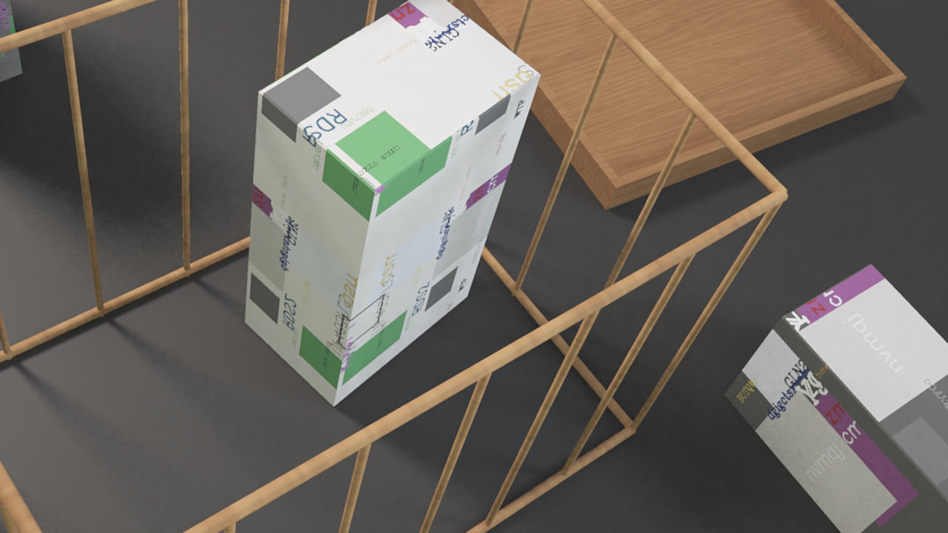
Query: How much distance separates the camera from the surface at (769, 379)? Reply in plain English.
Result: Looking through the camera, the surface at (769, 379) is about 56.9 cm away.
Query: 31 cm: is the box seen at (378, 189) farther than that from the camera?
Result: yes
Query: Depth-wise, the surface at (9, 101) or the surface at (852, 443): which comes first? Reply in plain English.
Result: Of the surface at (9, 101) and the surface at (852, 443), the lower depth value goes to the surface at (852, 443).
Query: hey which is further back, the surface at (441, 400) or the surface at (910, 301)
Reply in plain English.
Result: Out of the surface at (441, 400) and the surface at (910, 301), the one further from the camera is the surface at (910, 301).
